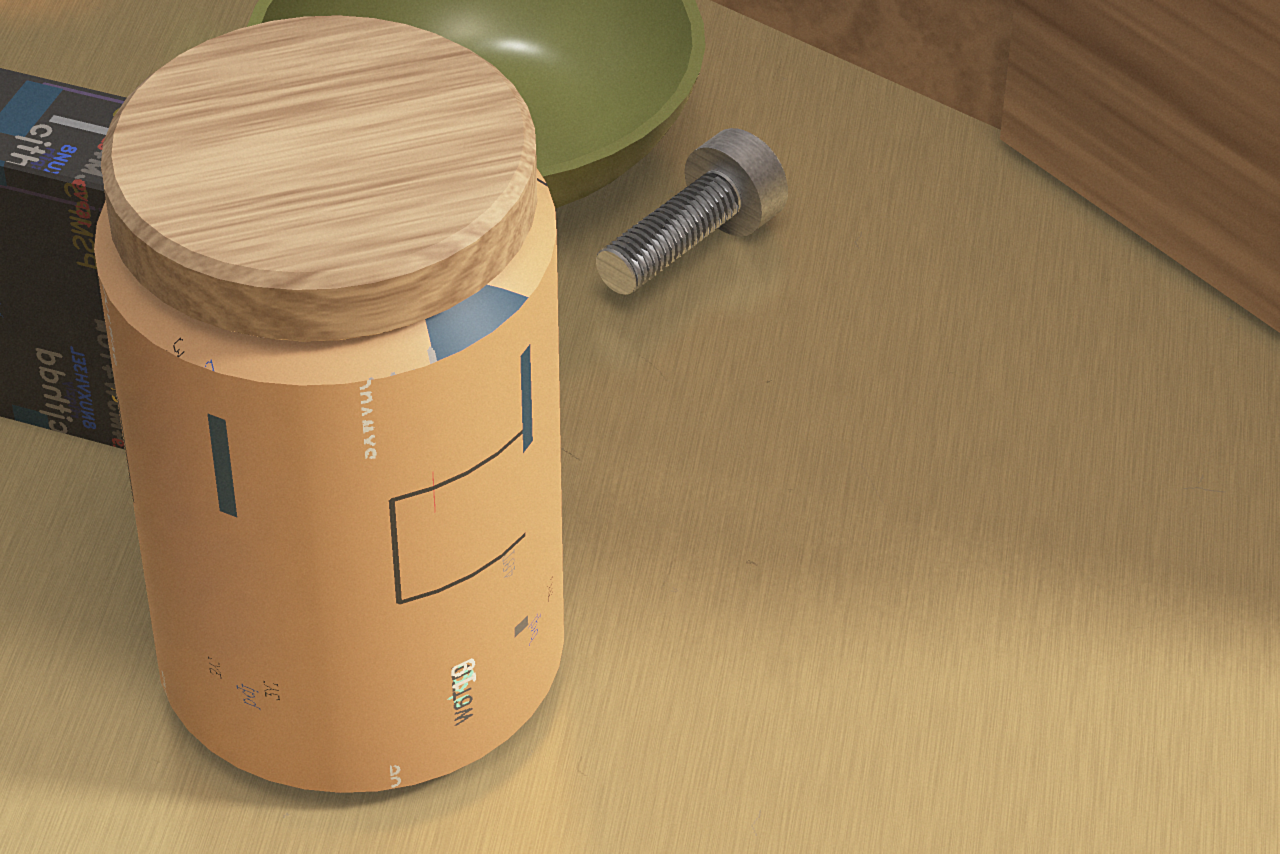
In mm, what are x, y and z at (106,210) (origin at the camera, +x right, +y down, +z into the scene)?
(-93, -38, 538)

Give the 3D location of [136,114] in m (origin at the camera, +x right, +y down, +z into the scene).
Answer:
(-0.086, -0.053, 0.528)

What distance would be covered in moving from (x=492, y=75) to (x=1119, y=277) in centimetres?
21.1

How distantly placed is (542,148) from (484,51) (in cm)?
3.9

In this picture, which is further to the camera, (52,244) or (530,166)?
(52,244)

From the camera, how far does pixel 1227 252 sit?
0.681m

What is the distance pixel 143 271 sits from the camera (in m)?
0.513

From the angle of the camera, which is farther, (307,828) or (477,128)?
(307,828)

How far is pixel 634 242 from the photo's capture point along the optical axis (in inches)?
26.74

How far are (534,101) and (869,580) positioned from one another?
0.553 ft

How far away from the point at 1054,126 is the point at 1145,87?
3.6 centimetres

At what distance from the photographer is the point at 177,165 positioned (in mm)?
518

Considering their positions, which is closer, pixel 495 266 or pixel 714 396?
pixel 495 266

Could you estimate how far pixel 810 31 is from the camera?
75.7 centimetres

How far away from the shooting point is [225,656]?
56.3cm

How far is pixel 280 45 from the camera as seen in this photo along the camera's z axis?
542mm

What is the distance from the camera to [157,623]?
581 mm
